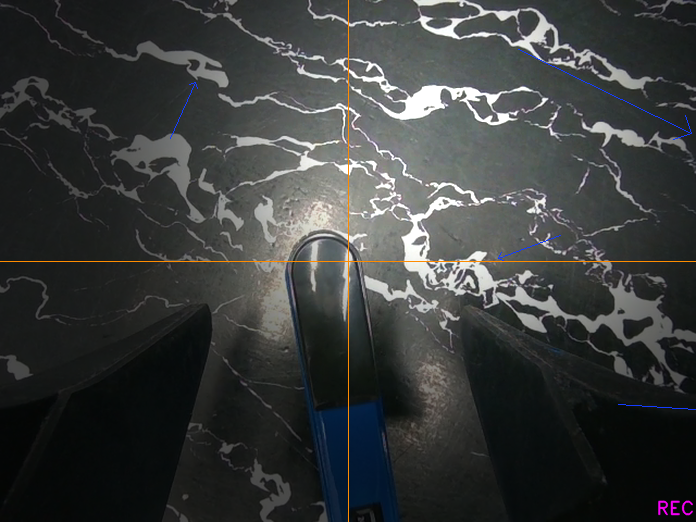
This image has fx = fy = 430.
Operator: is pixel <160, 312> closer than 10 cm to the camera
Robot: No
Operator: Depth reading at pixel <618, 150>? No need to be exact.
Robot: 23 cm
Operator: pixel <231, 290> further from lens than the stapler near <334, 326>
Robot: Yes
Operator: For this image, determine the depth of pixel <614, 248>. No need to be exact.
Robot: 22 cm
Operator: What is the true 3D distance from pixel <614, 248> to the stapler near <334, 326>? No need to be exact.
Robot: 16 cm
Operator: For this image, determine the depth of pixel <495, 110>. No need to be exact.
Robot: 23 cm
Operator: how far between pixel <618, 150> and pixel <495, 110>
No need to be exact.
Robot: 7 cm
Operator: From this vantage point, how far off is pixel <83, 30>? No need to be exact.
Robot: 22 cm
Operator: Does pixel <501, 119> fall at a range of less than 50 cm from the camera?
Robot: Yes
